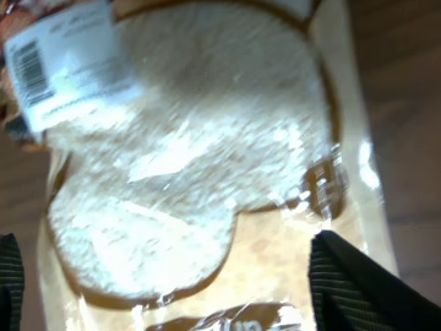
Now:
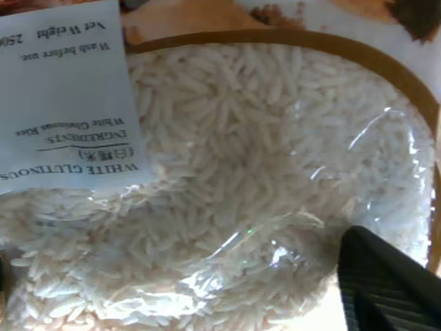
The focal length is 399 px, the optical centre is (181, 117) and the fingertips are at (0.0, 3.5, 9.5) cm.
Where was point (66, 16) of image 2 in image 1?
[81, 10]
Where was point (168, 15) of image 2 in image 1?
out of view
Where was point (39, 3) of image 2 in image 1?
[68, 6]
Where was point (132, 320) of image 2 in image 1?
[145, 179]
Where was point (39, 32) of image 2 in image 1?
[69, 21]
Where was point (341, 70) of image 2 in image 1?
[231, 9]
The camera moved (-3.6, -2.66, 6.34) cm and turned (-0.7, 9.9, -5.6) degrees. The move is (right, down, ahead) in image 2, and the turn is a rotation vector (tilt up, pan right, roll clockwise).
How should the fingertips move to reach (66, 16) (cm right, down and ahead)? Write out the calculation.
In image 1: (81, 10)
Lens distortion: small
With the camera's turn undone = (81, 10) rotated by (0.7, -9.9, 5.6) degrees = (15, -15)
Parallax in x = 15 - 66 = -51 px
Pixels from centre = 15 - 181 = -166 px
Depth = (focal length * move right - pixels from centre * move ahead) / parallax = (399 * (-3.6) - (-166) * 6.34) / (-51) = (-1436.4 - (-1052.44)) / (-51) = -383.96 / (-51) = 7.5 cm
Right of the camera = (x - centre x) * depth / focal length = (66 - 181) * 7.5 / 399 = -2.2 cm
Down from the camera = (y - centre y) * depth / focal length = (16 - 117) * 7.5 / 399 = -1.9 cm
From the fingertips = (right, down, depth) - fingertips = (-2.2, -1.9, 7.5) - (0.0, 3.5, 9.5) = (-2.2, -5.4, -2.0) cm
Between the fingers? no
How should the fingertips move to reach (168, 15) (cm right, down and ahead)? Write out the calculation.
In image 1: out of view, so can't triangulate
Depth ~ 8.1 cm
Right of the camera = (x - centre x) * depth / focal length = (168 - 181) * 8.1 / 399 = -0.3 cm
Down from the camera = (y - centre y) * depth / focal length = (15 - 117) * 8.1 / 399 = -2.1 cm
From the fingertips = (right, down, depth) - fingertips = (-0.3, -2.1, 8.1) - (0.0, 3.5, 9.5) = (-0.3, -5.6, -1.4) cm
Between the fingers? no
